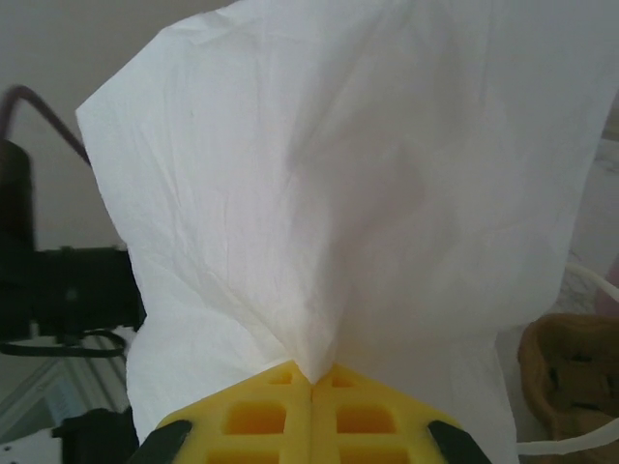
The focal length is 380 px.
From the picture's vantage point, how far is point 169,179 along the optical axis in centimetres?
10.5

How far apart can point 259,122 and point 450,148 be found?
52mm

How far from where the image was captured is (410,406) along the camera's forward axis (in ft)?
0.225

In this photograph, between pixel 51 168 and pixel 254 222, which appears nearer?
pixel 254 222

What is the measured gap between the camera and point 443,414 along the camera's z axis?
66 mm

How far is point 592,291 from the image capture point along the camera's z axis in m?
0.441

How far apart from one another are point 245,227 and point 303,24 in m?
0.045

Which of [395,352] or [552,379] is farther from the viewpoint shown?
[552,379]

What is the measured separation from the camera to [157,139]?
10.7cm

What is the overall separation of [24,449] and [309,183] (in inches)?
17.59

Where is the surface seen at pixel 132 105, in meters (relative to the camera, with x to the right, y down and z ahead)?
(-0.053, -0.039, 0.114)

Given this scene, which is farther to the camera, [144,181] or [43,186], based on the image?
[43,186]

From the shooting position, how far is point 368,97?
0.084 m

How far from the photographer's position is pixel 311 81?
0.256 ft

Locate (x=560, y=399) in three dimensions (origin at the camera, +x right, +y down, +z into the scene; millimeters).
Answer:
(237, 156, 358)

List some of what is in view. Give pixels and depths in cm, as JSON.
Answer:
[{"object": "white napkin", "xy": [338, 174], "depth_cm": 8.1}]

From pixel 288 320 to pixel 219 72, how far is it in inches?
2.29

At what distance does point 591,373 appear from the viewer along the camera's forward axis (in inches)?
14.48
